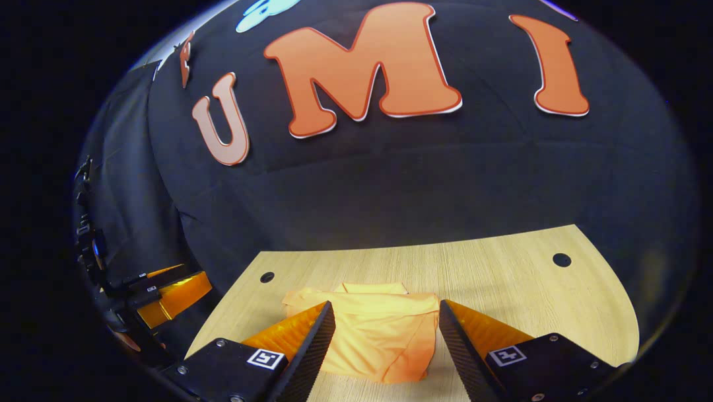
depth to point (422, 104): 34 centimeters
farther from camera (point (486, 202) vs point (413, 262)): Point (413, 262)
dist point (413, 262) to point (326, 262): 25 centimeters
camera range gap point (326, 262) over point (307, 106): 19 centimeters
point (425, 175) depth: 43 centimeters
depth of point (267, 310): 44 centimeters
